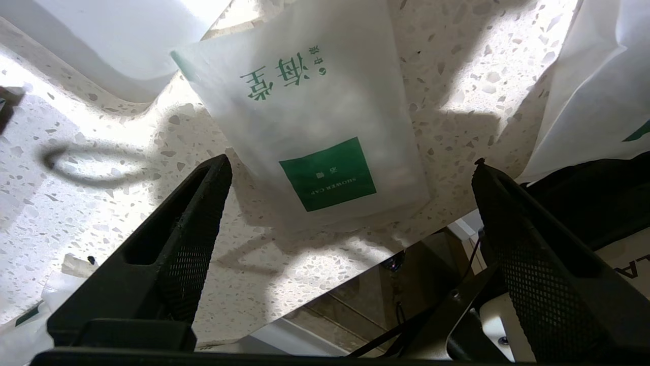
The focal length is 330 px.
[INFO] camera range to the point at (462, 70) (millimetres): 113
[INFO] the shower cap packet at (314, 126) distance to camera (millimetres): 110
[INFO] lens-to-counter at (101, 203) distance (millimetres): 152
[INFO] camera depth of the point at (547, 140) (millimetres): 106
[INFO] the point at (331, 27) observed depth (millimetres): 96
[INFO] Distance (the counter at (101, 203), the point at (547, 140)) (millimetres): 183
[INFO] the shower cap packet at (314, 126) / the point at (331, 27) distance (millimetres): 31
